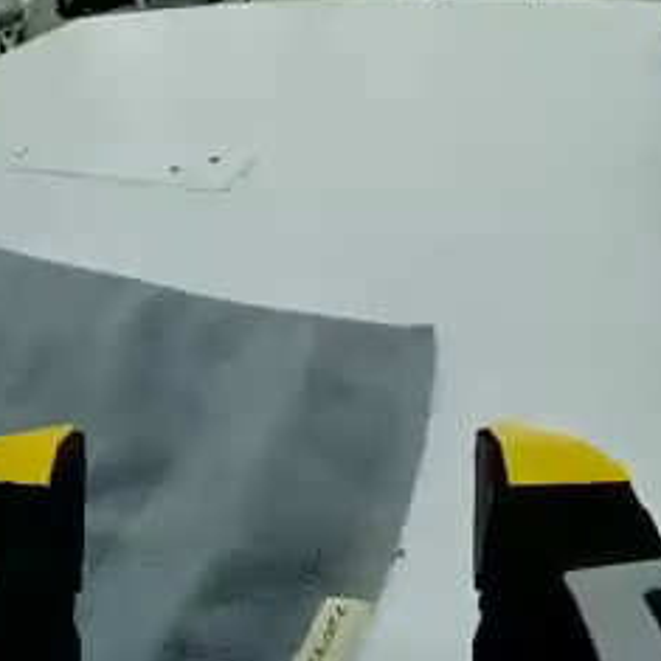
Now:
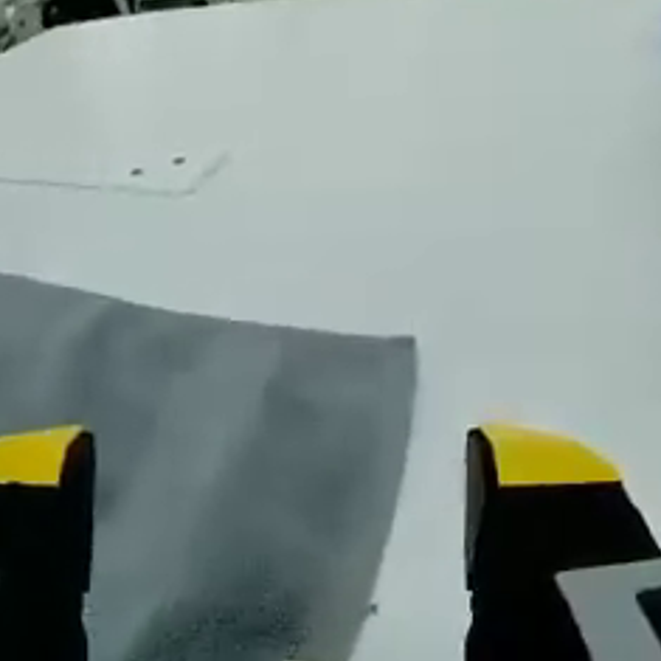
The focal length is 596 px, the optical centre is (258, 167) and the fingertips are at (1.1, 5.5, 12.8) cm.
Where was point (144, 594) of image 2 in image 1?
[200, 548]
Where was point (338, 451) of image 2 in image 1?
[367, 429]
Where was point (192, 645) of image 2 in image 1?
[247, 586]
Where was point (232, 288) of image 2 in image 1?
[270, 278]
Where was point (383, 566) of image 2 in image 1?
[409, 520]
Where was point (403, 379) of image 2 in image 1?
[423, 364]
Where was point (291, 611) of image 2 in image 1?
[333, 553]
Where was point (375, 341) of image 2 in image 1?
[398, 330]
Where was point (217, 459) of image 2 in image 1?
[262, 435]
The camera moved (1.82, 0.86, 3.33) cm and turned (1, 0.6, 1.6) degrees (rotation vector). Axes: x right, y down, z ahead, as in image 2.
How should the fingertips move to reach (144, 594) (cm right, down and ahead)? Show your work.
In image 1: (200, 548)
Lens distortion: too large to triangulate
Estimated depth ≈ 15.6 cm
Right of the camera ≈ -3.7 cm
Down from the camera ≈ 14.1 cm
From the fingertips = (right, down, depth) − fingertips = (-3.7, 14.1, 15.6) − (1.1, 5.5, 12.8) = (-4.8, 8.6, 2.8) cm
Would the fingertips close on that exact spot? no
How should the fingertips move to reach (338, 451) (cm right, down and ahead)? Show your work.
In image 1: (367, 429)
Lens distortion: too large to triangulate
Estimated depth ≈ 20.1 cm
Right of the camera ≈ 3.0 cm
Down from the camera ≈ 10.5 cm
From the fingertips = (right, down, depth) − fingertips = (3.0, 10.5, 20.1) − (1.1, 5.5, 12.8) = (1.9, 5.0, 7.3) cm
Would the fingertips close on that exact spot? no
